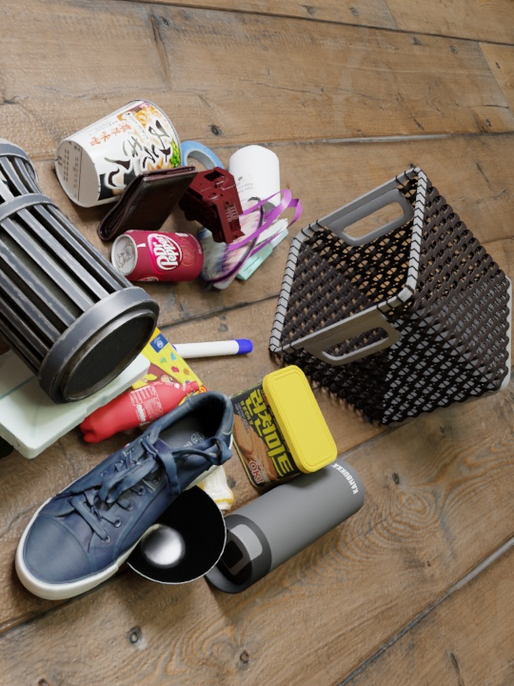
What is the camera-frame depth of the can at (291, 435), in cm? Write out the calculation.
Opposite edges: (265, 376), (308, 473)
True size parallel to the image plane ≈ 13.6 cm
Apparent size = sqrt((308 - 265)^2 + (473 - 376)^2) = 106 px
Focal length ≈ 870 px
Distance from the camera = focal length * true size / apparent size = 870 * 13.6 / 106 = 111.6 cm
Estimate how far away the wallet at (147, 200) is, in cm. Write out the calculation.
Opposite edges: (101, 239), (195, 167)
True size parallel to the image plane ≈ 15.0 cm
Apparent size = sqrt((195 - 101)^2 + (239 - 167)^2) = 118 px
Distance from the camera = focal length * true size / apparent size = 870 * 15.0 / 118 = 110.6 cm
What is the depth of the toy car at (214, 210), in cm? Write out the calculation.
Opposite edges: (216, 167), (216, 242)
True size parallel to the image plane ≈ 9.9 cm
Apparent size = 242 - 167 = 75 px
Distance from the camera = focal length * true size / apparent size = 870 * 9.9 / 75 = 114.8 cm
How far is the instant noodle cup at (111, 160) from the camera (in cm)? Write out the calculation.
Opposite edges: (60, 183), (172, 123)
True size parallel to the image plane ≈ 16.1 cm
Apparent size = sqrt((172 - 60)^2 + (183 - 123)^2) = 127 px
Distance from the camera = focal length * true size / apparent size = 870 * 16.1 / 127 = 110.3 cm
